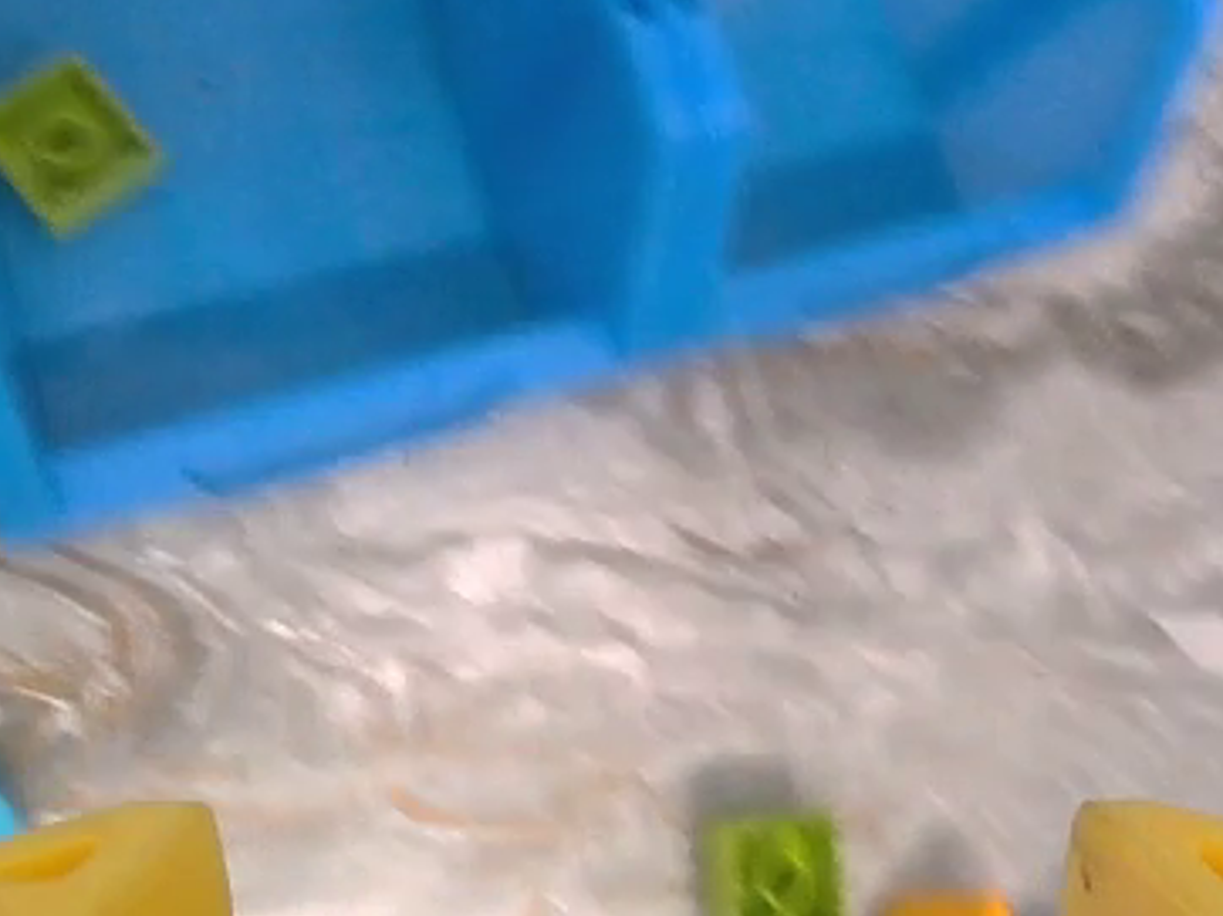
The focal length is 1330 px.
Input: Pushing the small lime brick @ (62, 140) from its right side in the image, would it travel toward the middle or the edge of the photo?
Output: the edge
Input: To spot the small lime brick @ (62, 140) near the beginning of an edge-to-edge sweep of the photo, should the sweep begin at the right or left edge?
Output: left
